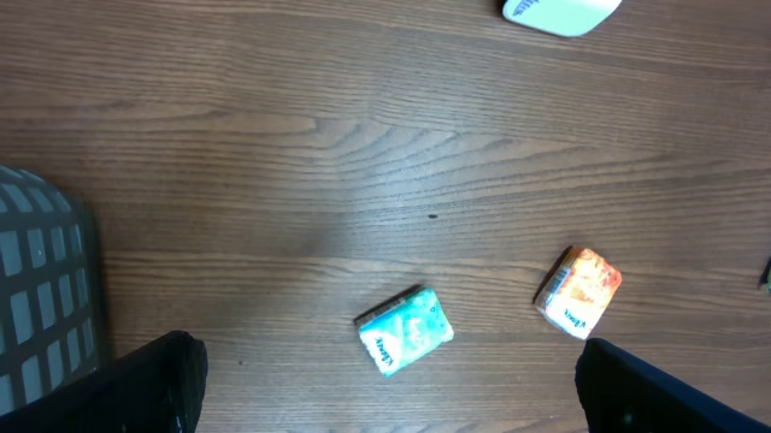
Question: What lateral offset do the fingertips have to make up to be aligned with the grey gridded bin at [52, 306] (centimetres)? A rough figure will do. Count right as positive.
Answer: -20

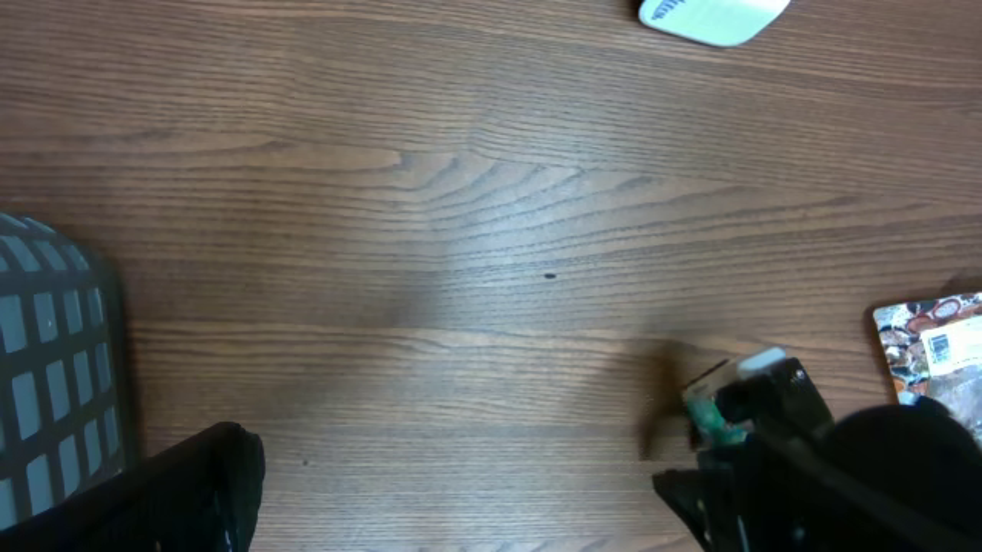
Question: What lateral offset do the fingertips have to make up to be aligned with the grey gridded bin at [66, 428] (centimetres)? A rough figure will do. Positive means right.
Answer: -20

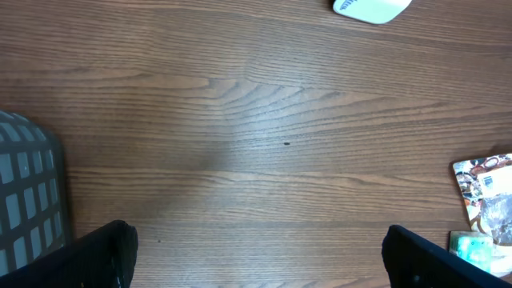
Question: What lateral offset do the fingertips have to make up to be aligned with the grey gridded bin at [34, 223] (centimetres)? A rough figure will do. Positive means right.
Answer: -20

